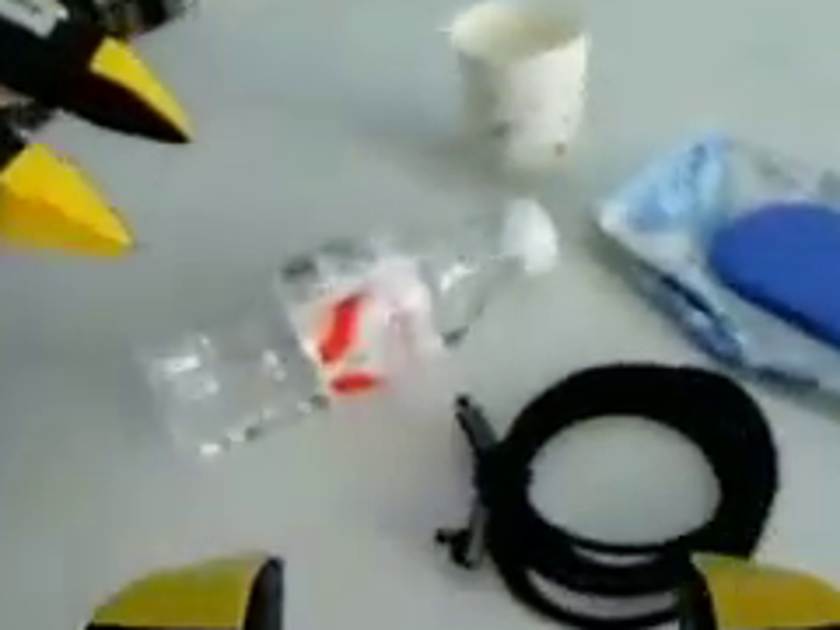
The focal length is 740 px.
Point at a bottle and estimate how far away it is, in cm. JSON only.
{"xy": [372, 306], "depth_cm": 26.9}
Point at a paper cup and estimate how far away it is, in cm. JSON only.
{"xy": [530, 131], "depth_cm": 36.8}
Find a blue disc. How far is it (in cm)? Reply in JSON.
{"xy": [810, 264], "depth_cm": 31.0}
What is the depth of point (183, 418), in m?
0.289
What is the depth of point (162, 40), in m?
0.603
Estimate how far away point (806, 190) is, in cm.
34.8
